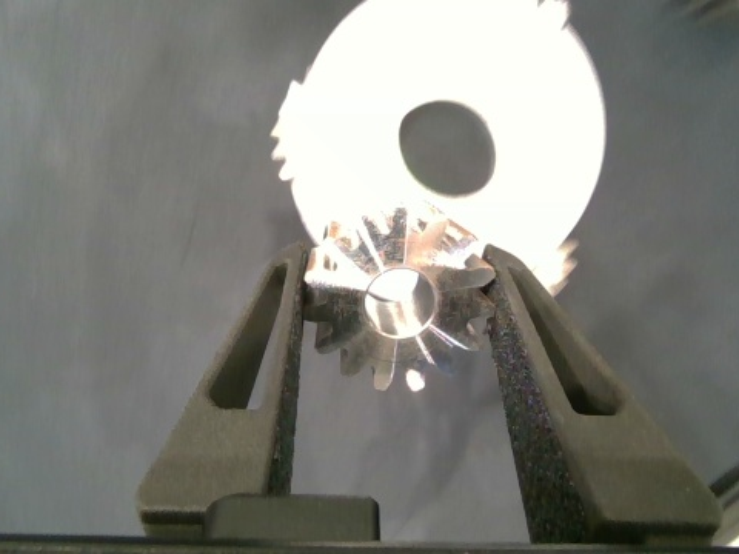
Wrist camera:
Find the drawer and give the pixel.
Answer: I can't spot any drawer.
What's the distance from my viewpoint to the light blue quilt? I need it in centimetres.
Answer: There isn't a light blue quilt in this view.
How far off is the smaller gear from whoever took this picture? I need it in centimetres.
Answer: That's 11.1 cm.
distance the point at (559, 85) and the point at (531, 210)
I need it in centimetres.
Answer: roughly 5.7 cm
